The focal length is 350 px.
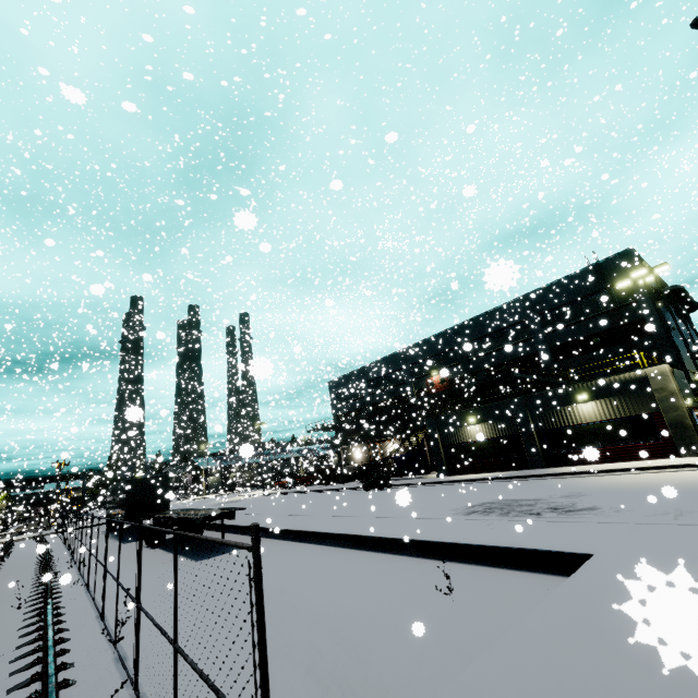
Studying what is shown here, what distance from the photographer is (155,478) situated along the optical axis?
80.6 ft

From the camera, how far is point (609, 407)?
21.2 m

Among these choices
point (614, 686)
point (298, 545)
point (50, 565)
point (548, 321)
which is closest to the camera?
point (614, 686)

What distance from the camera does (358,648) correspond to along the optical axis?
564cm

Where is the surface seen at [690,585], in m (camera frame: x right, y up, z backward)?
(0.59, -0.41, -0.60)

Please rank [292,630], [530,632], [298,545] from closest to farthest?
[530,632] < [292,630] < [298,545]

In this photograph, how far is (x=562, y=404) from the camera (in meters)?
23.2

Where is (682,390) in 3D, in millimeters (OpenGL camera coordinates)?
(20183, -2543, -21141)

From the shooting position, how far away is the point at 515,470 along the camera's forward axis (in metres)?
25.2

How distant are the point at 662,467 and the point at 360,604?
17.4 metres

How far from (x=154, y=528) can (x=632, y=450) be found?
24823 millimetres

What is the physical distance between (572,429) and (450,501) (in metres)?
10.9

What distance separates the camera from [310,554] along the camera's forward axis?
12.2m

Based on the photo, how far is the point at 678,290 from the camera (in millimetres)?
34656

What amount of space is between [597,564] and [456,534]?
4086mm

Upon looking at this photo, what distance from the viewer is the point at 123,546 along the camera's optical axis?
69.5 ft

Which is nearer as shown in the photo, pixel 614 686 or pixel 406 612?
pixel 614 686

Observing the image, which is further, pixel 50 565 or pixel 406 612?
pixel 50 565

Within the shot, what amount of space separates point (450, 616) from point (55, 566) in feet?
58.3

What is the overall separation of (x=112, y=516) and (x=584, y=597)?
3443cm

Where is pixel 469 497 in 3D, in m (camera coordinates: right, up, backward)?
(6.15, -7.59, -17.80)

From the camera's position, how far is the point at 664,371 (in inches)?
757

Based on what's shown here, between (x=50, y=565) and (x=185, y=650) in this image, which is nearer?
(x=185, y=650)
